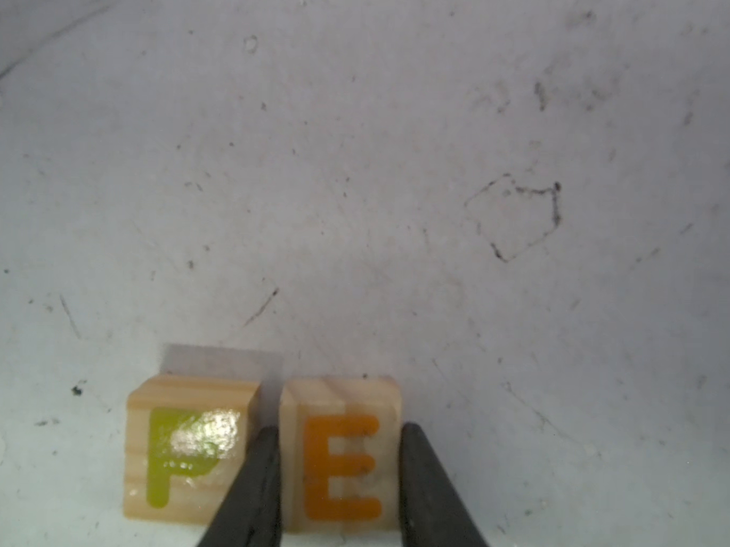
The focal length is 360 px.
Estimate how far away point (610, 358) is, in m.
0.097
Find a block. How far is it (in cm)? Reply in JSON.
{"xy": [338, 416], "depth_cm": 8.4}
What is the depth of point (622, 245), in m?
0.097
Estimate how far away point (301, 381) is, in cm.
9.7
